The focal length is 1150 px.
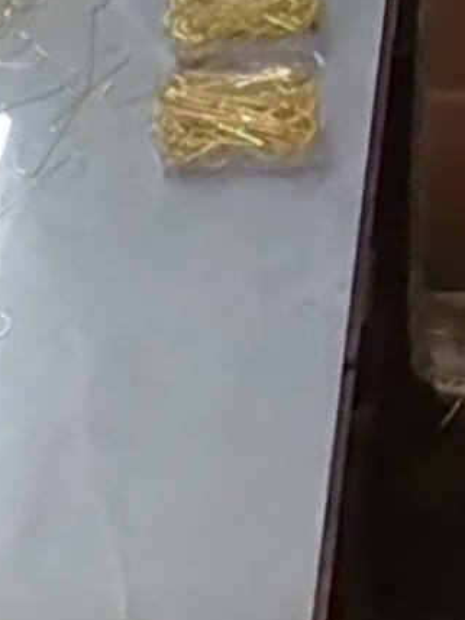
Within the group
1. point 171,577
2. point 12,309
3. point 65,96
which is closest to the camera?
point 171,577

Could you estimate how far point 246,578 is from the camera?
16.61 inches

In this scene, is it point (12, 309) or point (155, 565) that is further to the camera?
point (12, 309)

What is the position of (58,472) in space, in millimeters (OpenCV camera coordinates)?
(-67, 63, 447)

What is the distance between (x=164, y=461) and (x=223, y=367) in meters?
0.047

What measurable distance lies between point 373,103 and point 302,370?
0.152 meters

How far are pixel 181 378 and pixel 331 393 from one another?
60 millimetres

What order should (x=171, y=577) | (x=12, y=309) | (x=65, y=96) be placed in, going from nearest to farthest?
1. (x=171, y=577)
2. (x=12, y=309)
3. (x=65, y=96)

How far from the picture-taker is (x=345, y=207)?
504 millimetres

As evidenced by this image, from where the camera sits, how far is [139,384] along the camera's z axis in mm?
464

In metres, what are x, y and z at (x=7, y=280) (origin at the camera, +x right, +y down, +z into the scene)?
(-0.098, -0.013, 0.495)

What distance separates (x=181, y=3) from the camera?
55.7 cm

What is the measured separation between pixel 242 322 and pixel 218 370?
0.92 inches

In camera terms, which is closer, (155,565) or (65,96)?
(155,565)

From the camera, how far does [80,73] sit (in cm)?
56.0

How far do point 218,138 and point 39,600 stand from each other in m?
0.214

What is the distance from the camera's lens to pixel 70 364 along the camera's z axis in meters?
0.471

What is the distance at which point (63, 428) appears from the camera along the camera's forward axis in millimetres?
458

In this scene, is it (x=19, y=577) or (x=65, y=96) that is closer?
(x=19, y=577)

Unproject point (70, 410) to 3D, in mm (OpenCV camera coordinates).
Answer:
(-65, 40, 460)

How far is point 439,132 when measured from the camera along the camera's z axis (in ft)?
2.878

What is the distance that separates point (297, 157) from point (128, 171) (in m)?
0.076

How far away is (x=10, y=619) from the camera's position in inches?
16.40
